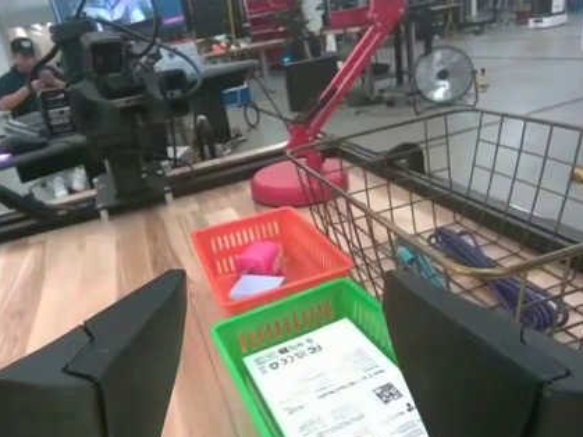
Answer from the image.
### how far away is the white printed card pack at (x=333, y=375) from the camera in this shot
Somewhere near 29.1cm.

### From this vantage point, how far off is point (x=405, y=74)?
It's about 489.5cm away.

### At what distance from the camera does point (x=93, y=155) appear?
68.4cm, roughly.

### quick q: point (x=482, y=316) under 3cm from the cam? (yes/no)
no

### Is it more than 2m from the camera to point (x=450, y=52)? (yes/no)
yes

